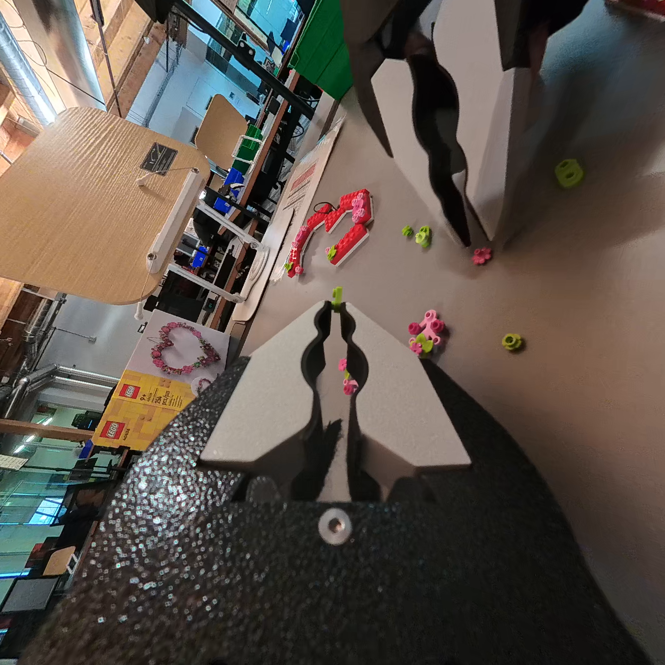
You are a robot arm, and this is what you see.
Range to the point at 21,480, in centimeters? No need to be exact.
Approximately 489 cm.
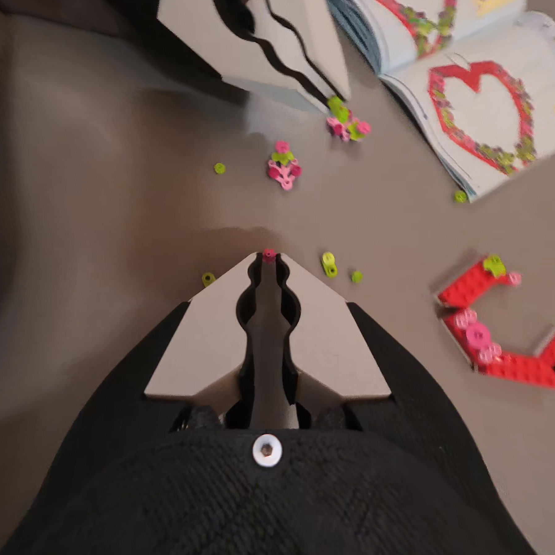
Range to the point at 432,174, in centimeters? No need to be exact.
Approximately 20 cm.
